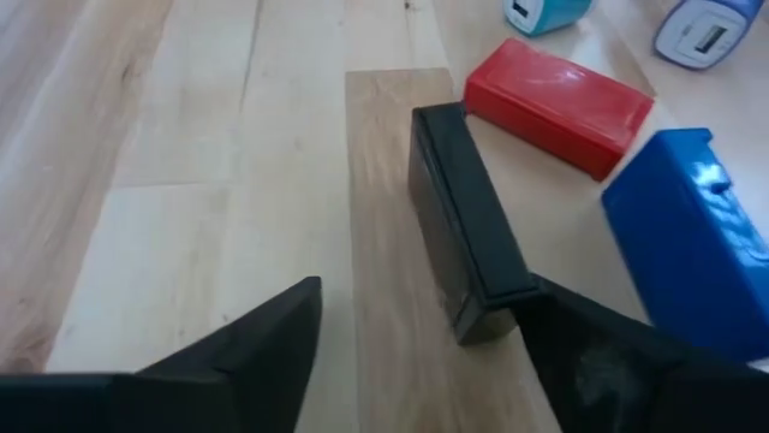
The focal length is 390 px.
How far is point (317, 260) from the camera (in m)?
0.125
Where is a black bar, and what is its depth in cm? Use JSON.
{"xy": [463, 217], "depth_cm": 9.1}
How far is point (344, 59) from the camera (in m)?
0.177
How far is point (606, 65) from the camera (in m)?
0.177
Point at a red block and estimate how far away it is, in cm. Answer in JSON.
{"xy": [559, 102], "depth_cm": 14.0}
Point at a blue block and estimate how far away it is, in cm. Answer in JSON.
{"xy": [696, 245], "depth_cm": 9.9}
